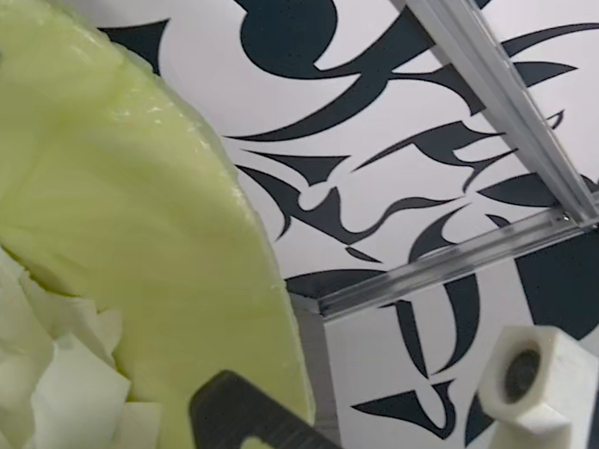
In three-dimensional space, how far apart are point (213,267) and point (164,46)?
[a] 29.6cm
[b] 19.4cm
[b] 19.4cm
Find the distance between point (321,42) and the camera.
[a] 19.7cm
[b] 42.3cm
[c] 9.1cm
[b] 42.3cm
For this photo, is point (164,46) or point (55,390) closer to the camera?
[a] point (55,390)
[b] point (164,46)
[a] point (55,390)
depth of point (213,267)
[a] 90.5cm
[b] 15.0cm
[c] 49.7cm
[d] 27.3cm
[d] 27.3cm
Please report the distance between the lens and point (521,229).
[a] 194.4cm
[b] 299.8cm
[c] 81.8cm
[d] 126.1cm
[c] 81.8cm
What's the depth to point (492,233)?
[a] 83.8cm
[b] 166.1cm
[a] 83.8cm
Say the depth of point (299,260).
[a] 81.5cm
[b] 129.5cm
[a] 81.5cm
